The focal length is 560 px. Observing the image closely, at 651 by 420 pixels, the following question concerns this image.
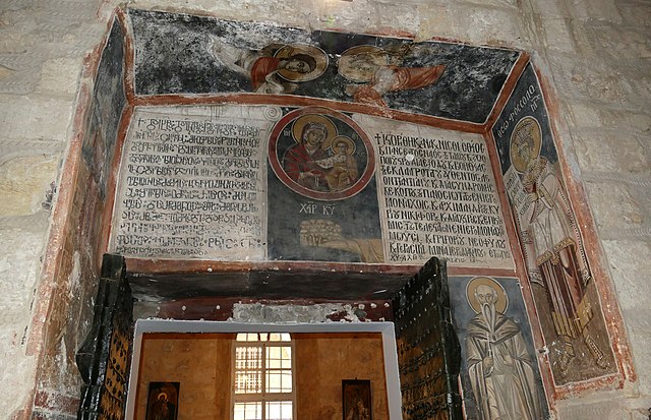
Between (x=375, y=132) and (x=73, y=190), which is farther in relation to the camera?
(x=375, y=132)

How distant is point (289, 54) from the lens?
363cm

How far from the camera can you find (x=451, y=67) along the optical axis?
12.3ft

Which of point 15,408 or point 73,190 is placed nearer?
point 15,408

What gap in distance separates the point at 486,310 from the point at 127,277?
2.19 metres

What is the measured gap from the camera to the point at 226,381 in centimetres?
962

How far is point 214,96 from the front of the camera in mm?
3865

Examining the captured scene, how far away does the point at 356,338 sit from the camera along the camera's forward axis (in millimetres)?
9062

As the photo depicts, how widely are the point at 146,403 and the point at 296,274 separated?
6381mm

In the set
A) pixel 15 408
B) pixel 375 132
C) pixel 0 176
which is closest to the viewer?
pixel 15 408

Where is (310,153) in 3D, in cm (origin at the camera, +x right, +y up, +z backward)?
(-10, 39, -386)

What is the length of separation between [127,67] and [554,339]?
311 centimetres

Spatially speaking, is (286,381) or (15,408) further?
(286,381)

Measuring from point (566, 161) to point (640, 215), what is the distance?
50 centimetres

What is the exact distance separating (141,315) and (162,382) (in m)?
6.00

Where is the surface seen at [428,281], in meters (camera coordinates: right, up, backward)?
(0.61, -0.42, -3.32)

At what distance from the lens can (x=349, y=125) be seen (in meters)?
4.01

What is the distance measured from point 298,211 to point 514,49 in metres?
1.73

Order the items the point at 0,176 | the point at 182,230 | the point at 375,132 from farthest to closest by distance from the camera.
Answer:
the point at 375,132 > the point at 182,230 > the point at 0,176

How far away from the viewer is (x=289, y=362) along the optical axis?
34.3 ft

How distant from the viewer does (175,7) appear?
10.6 ft

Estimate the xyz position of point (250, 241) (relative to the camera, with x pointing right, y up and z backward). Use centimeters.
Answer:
(-46, -19, -341)

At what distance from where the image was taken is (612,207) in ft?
10.3
